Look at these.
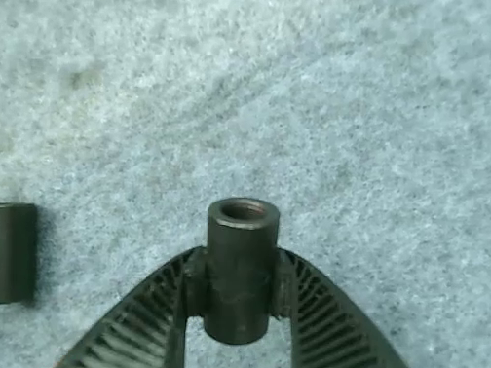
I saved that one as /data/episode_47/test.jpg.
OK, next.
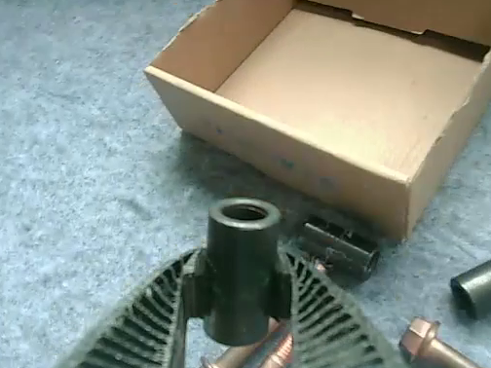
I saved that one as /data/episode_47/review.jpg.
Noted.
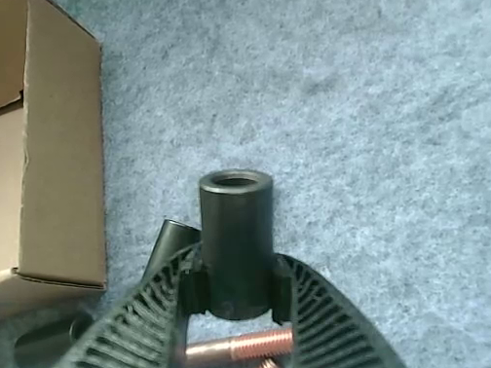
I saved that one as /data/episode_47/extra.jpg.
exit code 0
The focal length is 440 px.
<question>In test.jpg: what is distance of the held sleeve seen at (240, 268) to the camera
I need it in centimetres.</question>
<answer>About 10.7 cm</answer>
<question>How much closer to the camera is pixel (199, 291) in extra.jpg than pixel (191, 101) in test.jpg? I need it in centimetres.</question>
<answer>4.4 cm</answer>
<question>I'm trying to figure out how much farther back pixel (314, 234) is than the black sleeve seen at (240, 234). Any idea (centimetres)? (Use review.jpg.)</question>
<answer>About 9.8 cm</answer>
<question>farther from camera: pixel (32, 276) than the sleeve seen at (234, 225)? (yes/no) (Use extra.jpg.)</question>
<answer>Yes</answer>
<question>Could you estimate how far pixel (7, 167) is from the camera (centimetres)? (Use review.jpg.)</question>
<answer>About 30.5 cm</answer>
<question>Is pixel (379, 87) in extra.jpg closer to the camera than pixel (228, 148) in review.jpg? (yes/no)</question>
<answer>Yes</answer>
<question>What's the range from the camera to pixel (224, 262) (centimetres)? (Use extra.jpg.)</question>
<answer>About 11.3 cm</answer>
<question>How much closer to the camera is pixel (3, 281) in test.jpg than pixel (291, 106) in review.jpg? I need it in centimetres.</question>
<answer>11.0 cm</answer>
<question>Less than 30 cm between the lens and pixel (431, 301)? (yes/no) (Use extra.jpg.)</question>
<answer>Yes</answer>
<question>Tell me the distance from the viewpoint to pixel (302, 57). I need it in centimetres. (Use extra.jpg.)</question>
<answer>About 20.7 cm</answer>
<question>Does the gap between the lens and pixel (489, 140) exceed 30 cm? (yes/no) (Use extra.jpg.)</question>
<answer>No</answer>
